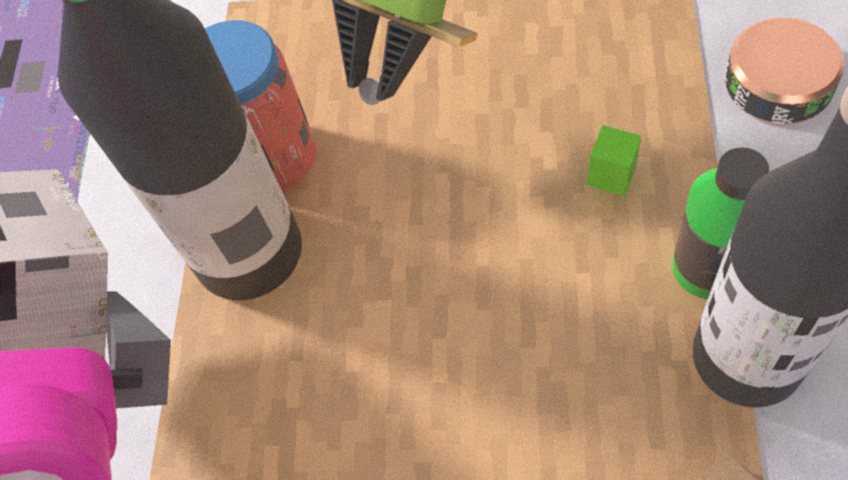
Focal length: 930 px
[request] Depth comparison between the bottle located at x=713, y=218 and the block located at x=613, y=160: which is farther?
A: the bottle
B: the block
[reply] B
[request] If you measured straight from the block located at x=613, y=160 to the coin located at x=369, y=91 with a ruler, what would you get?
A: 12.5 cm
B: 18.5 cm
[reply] B
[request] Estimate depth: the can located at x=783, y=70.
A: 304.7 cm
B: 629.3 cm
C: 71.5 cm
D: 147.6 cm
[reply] C
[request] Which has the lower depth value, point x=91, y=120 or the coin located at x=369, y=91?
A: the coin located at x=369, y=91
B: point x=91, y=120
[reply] B
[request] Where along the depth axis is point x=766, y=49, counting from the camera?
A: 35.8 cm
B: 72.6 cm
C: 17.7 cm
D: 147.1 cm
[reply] B
